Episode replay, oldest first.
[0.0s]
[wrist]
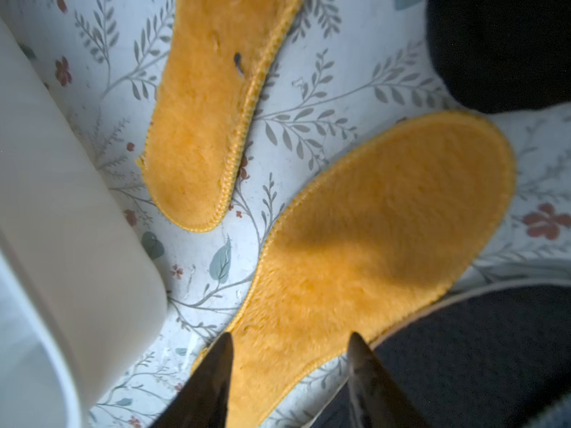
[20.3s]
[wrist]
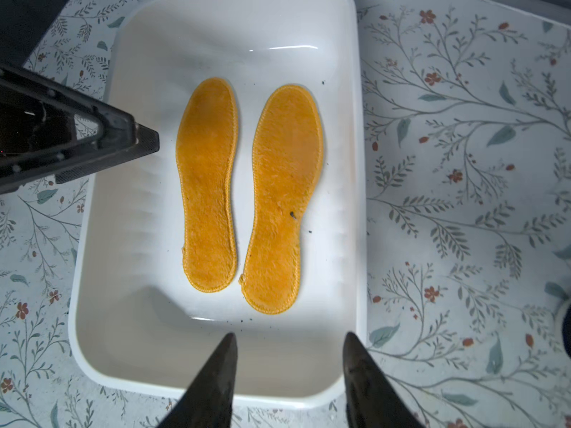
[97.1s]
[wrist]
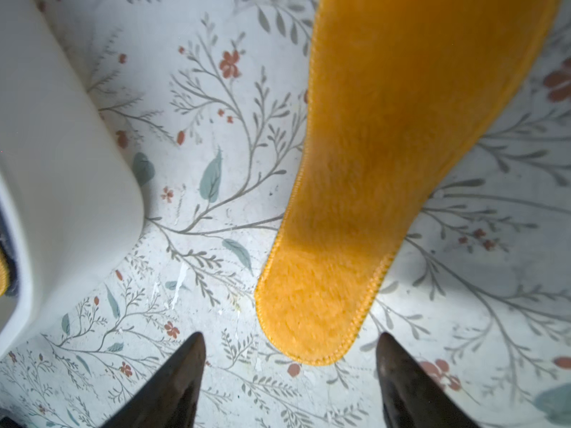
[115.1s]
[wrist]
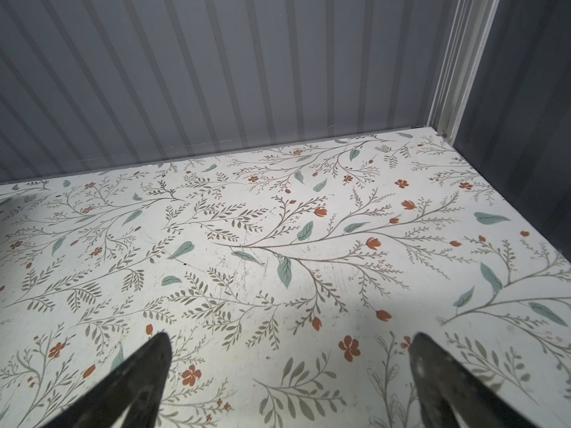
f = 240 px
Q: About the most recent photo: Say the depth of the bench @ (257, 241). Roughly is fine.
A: ~28 cm
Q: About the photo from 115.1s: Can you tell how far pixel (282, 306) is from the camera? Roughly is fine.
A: ~22 cm
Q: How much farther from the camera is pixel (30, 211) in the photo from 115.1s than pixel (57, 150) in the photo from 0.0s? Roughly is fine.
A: 24 cm
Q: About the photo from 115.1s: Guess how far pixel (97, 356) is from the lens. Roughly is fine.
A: ~21 cm
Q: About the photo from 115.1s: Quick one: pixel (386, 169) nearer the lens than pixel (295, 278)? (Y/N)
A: N
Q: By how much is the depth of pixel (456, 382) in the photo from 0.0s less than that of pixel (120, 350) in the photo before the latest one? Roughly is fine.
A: 12 cm
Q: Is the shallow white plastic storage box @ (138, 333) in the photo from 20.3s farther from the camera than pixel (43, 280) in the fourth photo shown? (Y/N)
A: N
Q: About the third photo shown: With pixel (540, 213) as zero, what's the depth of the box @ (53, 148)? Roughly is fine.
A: ~3 cm
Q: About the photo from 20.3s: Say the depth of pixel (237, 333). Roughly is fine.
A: ~25 cm
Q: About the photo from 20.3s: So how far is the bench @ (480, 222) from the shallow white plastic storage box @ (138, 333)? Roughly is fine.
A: ~34 cm
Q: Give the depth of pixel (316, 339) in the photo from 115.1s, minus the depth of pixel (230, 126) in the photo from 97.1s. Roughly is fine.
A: 6 cm
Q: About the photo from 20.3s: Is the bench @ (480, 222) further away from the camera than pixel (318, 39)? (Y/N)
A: N
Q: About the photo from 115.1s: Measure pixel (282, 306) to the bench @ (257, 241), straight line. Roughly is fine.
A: ~8 cm
